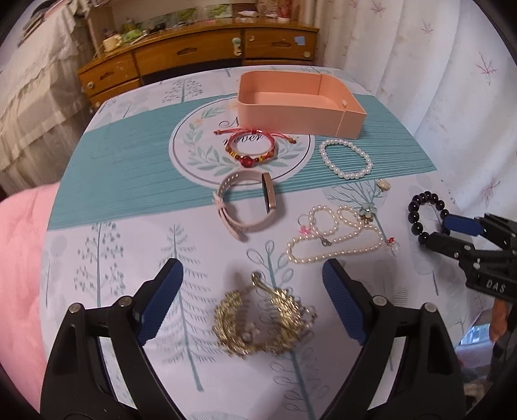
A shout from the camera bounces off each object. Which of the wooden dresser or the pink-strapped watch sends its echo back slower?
The wooden dresser.
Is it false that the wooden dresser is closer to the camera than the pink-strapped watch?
Yes.
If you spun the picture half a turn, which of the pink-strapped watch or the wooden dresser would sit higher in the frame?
The pink-strapped watch.
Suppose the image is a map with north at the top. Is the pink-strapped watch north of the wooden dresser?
No.
